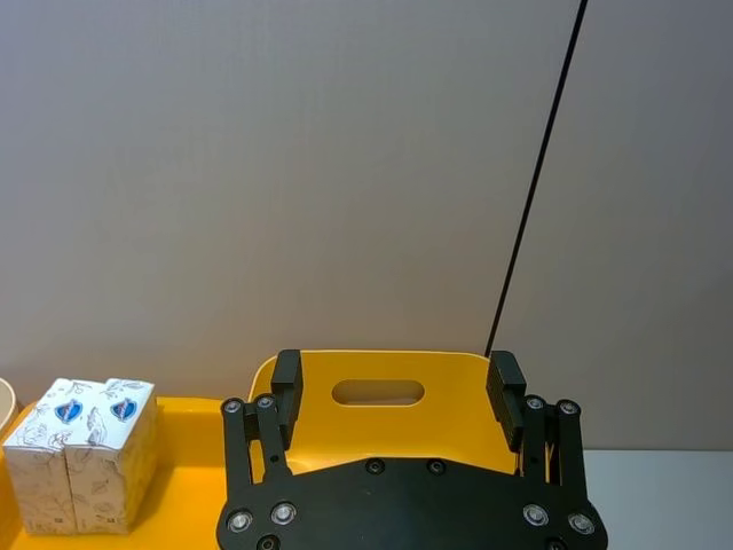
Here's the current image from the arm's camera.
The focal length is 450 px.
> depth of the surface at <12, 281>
32.5 cm.
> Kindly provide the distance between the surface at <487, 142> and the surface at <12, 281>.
35.1 cm.
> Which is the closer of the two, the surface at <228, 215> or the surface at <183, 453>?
The surface at <228, 215>.
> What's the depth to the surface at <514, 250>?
33.7 cm.
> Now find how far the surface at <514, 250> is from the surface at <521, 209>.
3.3 cm.
